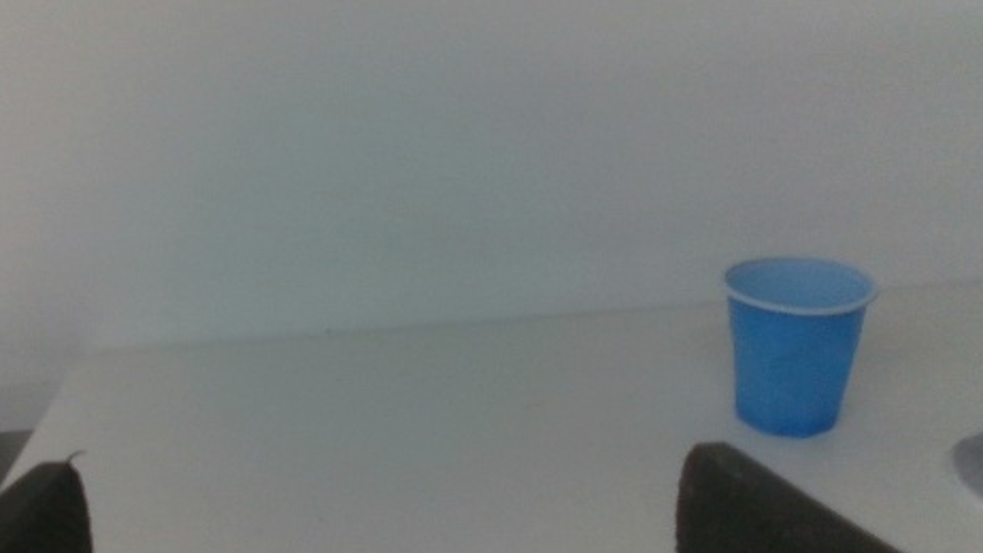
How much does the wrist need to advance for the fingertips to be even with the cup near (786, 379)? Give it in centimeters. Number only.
33

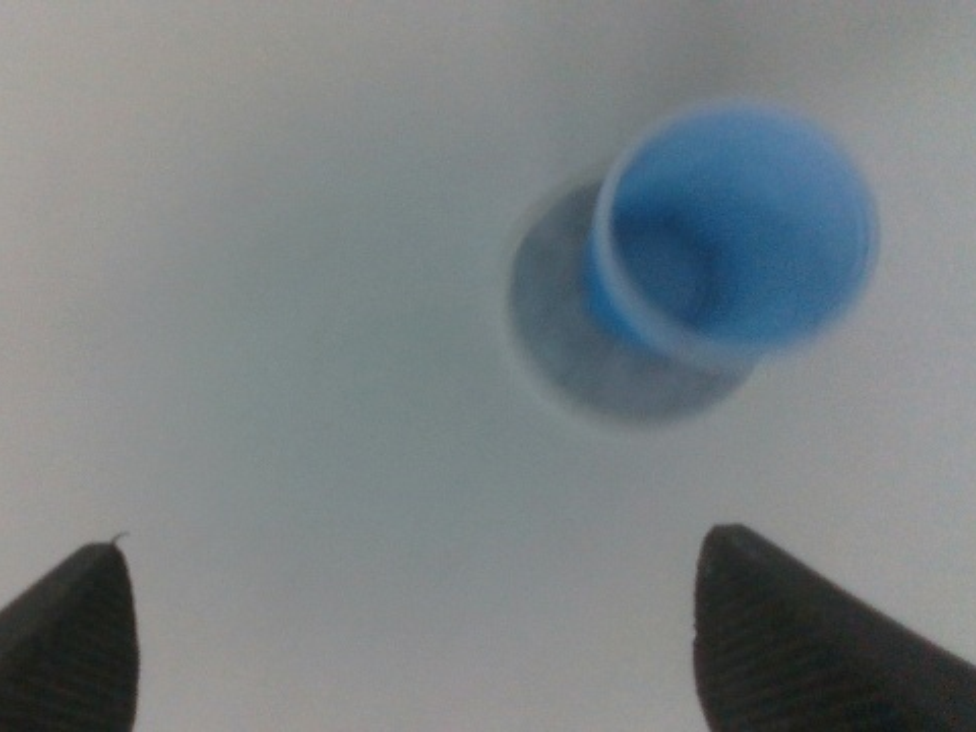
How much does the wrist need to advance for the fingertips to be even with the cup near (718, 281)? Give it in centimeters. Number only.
19

